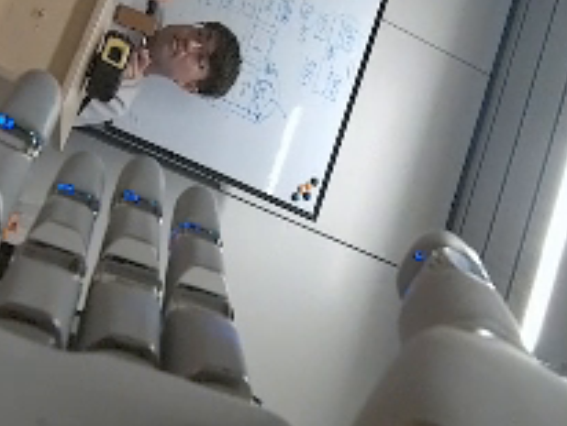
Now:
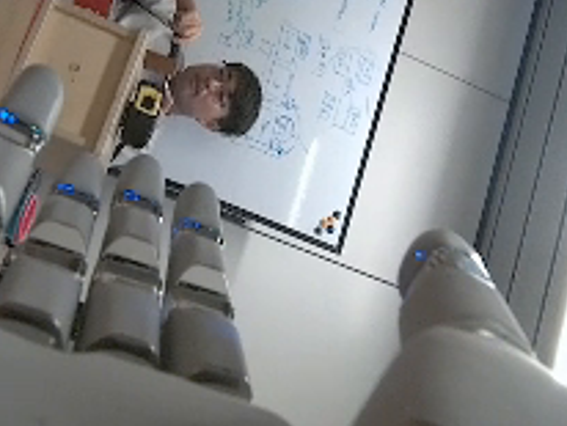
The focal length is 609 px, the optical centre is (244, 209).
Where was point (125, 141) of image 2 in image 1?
[92, 93]
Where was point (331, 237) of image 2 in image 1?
[307, 204]
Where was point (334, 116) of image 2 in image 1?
[314, 83]
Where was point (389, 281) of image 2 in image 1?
[367, 251]
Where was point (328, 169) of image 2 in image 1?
[307, 135]
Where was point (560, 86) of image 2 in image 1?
[540, 61]
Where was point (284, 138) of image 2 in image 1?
[263, 103]
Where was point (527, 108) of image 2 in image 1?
[506, 82]
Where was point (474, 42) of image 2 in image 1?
[458, 13]
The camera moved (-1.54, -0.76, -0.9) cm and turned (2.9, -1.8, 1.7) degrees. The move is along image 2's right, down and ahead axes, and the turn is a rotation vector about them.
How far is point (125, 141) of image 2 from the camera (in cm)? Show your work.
Same point in image 1: (92, 93)
Lens distortion: small, but non-square pixels can throw off triangulation
Estimated depth ≈ 69.9 cm
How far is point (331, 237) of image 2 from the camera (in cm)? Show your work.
Same point in image 1: (307, 204)
Lens distortion: small
With the camera's turn undone = (307, 204) rotated by (-2.9, 1.8, -1.7) degrees = (327, 233)
Shift in x = 327 - 331 = -4 px, too small to triangulate
Estimated depth ≈ 214.2 cm
